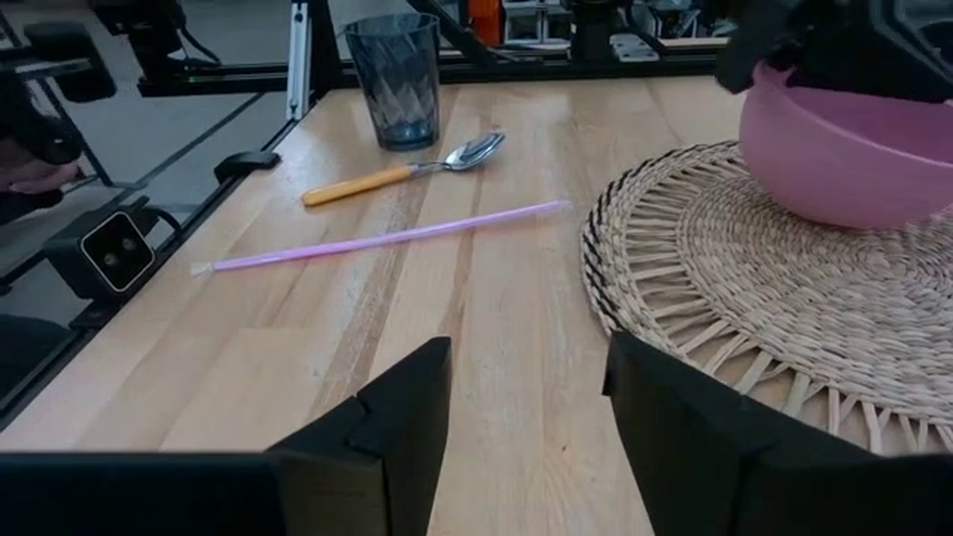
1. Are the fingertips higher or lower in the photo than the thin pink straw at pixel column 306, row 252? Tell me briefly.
In the photo, the fingertips appear lower than the thin pink straw at pixel column 306, row 252.
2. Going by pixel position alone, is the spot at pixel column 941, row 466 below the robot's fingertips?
Yep.
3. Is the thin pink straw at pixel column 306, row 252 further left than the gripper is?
yep
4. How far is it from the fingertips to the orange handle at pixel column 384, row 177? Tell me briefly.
35.2 centimeters in a straight line.
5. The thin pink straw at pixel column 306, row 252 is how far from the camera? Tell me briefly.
I'd say 35.7 centimeters.
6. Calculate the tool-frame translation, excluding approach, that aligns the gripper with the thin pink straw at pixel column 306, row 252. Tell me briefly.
Go 13.9 centimeters to the left and 5.7 centimeters down.
